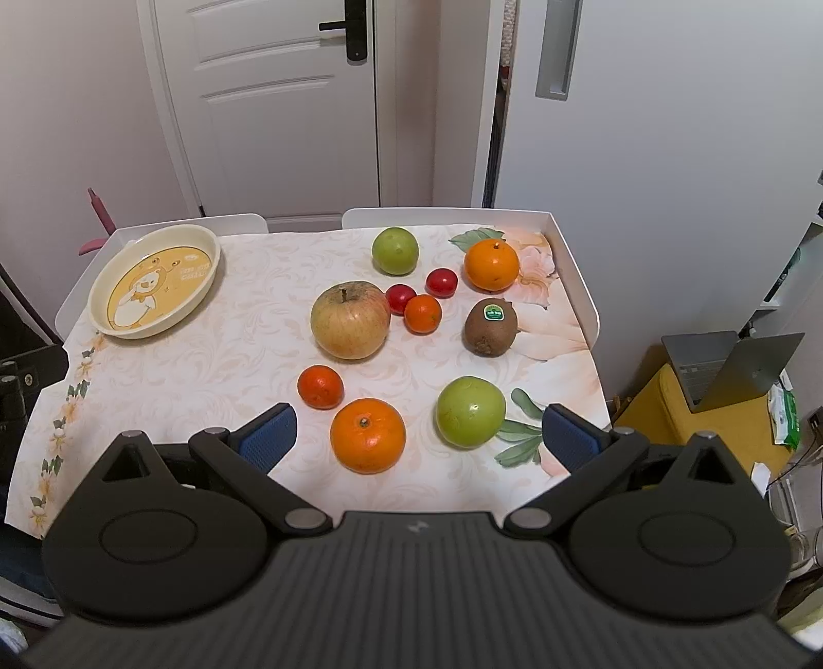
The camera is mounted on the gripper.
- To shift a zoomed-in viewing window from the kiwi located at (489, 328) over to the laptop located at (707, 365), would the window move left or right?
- right
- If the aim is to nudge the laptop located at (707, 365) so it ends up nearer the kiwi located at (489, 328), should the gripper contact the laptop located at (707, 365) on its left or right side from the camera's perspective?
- right
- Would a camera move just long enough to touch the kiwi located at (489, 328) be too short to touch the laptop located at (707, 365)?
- yes
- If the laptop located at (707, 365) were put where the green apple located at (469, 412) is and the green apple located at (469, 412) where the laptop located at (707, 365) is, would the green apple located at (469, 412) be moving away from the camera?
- yes
